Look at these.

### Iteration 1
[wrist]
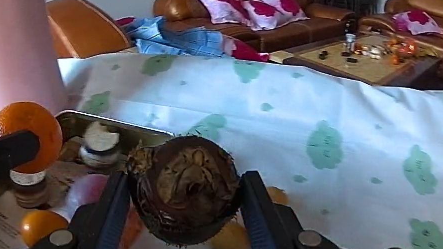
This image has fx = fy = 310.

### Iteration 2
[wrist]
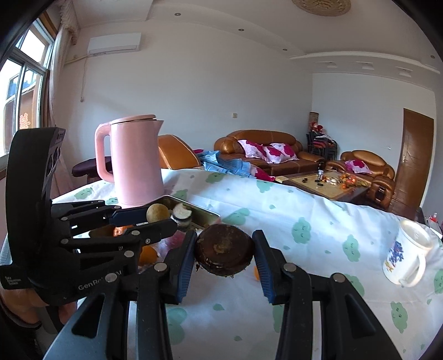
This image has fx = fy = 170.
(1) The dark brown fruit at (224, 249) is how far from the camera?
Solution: 0.102 meters
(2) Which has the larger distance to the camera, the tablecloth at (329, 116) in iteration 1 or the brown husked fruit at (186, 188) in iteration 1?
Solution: the tablecloth
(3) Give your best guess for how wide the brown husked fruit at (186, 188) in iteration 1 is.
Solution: 0.040 meters
